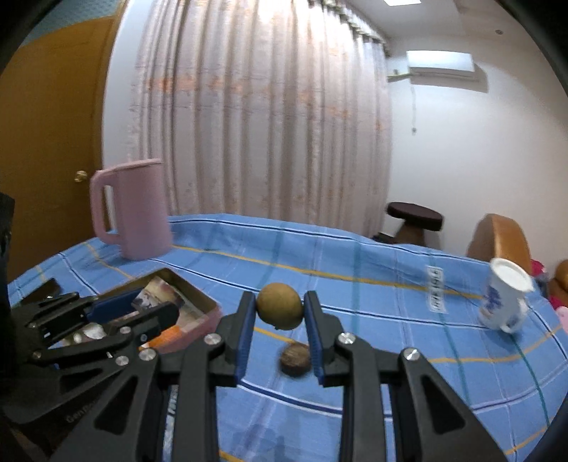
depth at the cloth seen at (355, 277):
0.356 m.
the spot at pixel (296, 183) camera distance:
1.429 m.
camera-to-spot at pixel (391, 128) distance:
2.011 m.
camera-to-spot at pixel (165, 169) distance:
0.902 m.
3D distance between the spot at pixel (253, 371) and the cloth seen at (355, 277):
0.236 m.
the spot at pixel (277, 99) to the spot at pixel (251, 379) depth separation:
0.962 m.
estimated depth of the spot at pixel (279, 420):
0.147 m.
